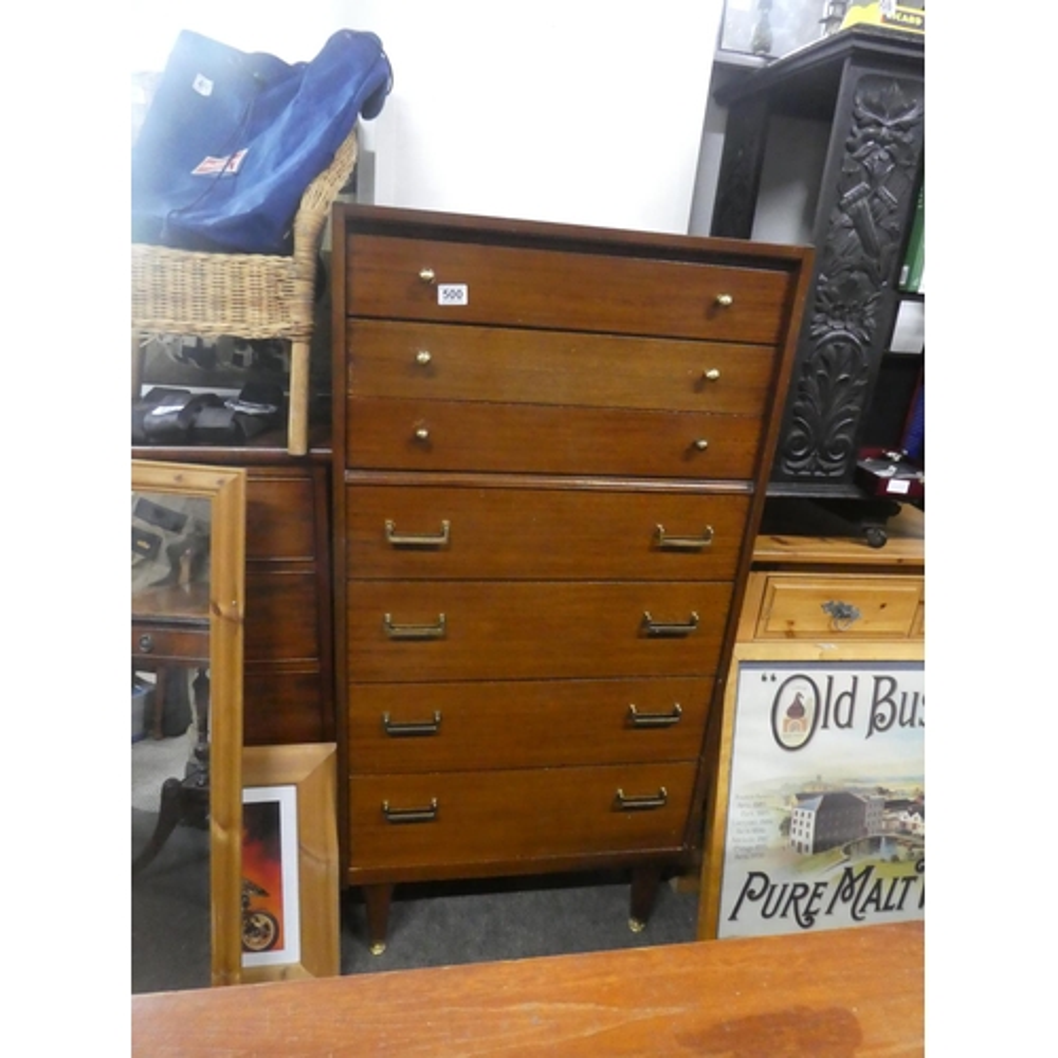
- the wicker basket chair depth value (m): 1.50
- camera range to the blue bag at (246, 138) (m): 1.61
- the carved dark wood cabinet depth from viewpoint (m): 1.65
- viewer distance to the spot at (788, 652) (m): 1.91
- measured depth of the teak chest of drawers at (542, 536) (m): 1.64
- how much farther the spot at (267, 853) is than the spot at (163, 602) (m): 0.24
